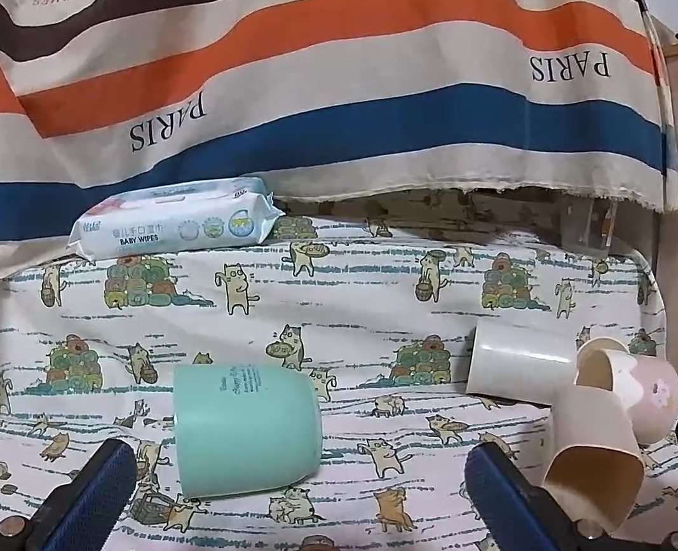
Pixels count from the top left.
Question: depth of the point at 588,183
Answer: 39.9cm

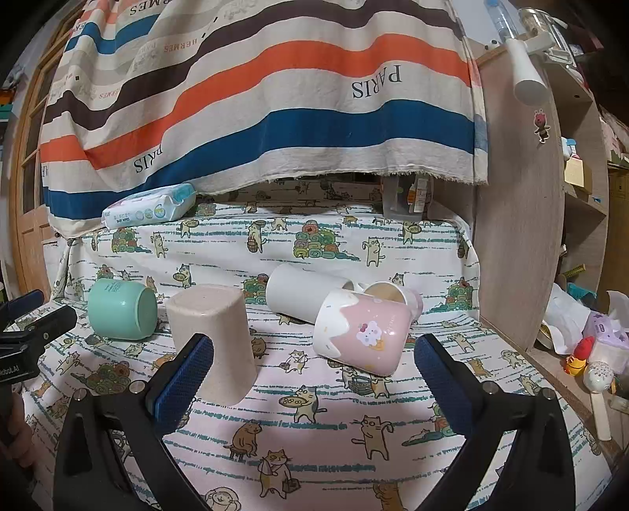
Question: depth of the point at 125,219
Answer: 37.1cm

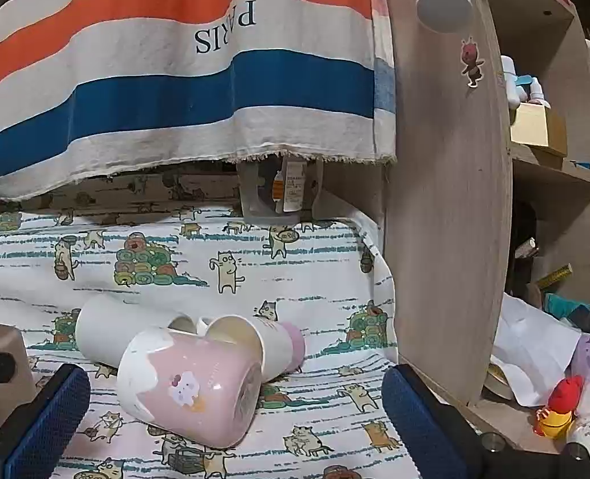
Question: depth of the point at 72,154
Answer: 33.1cm

